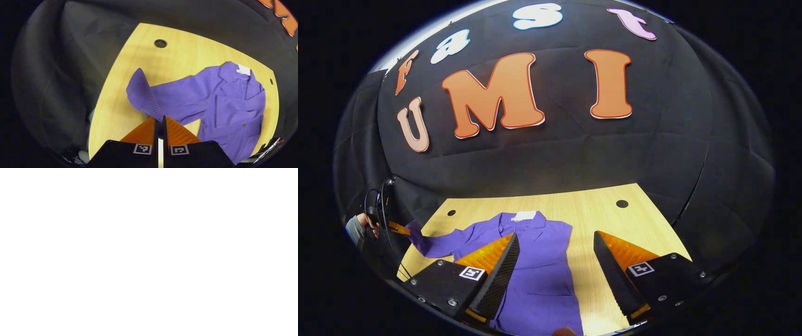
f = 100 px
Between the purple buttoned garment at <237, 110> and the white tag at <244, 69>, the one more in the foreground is the purple buttoned garment.
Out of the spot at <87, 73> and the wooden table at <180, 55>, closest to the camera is the wooden table at <180, 55>.
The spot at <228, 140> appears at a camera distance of 23.5 centimeters.
